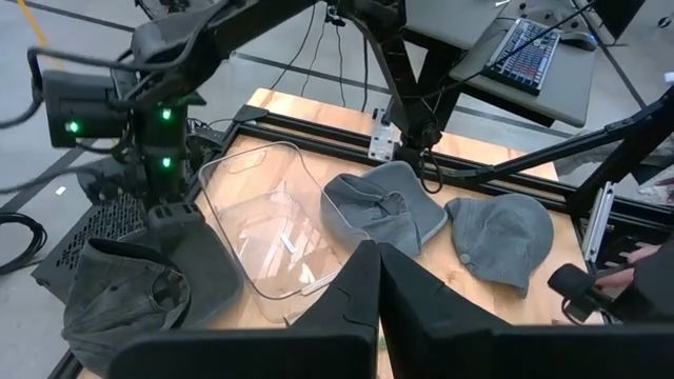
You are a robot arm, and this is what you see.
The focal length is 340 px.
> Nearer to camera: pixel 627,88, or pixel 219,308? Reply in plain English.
Between pixel 627,88 and pixel 219,308, the lens is nearest to pixel 219,308.
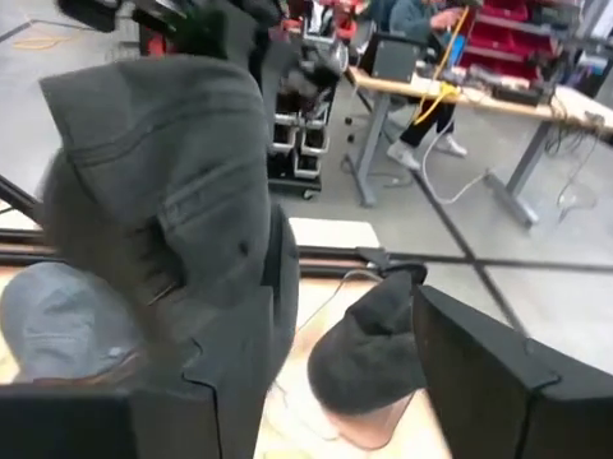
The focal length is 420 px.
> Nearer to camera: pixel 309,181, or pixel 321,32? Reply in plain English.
Between pixel 309,181 and pixel 321,32, the lens is nearest to pixel 321,32.
